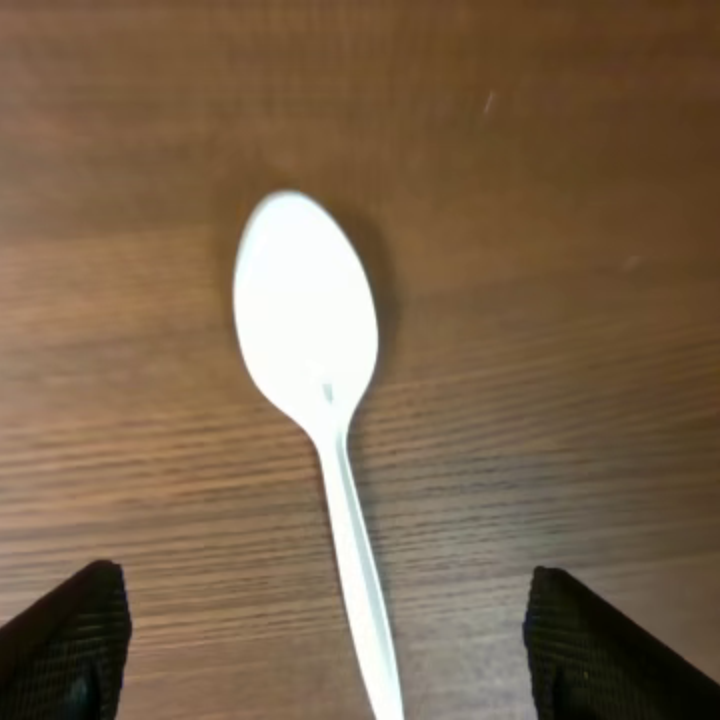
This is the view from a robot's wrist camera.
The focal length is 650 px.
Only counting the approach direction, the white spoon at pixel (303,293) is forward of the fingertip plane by 9cm.
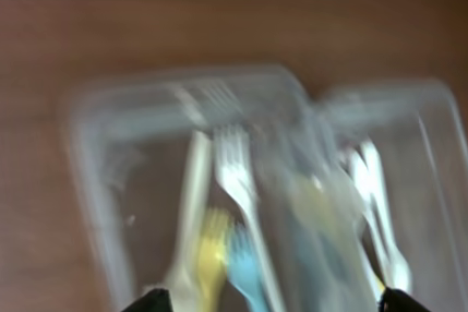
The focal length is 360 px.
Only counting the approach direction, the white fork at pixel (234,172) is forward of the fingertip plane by 20cm.
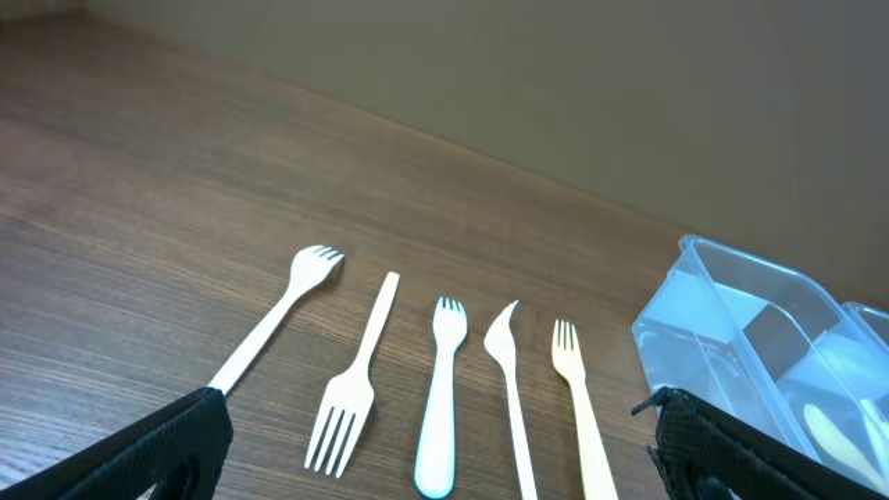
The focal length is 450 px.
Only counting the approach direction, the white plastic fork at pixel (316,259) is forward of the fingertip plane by 23cm.
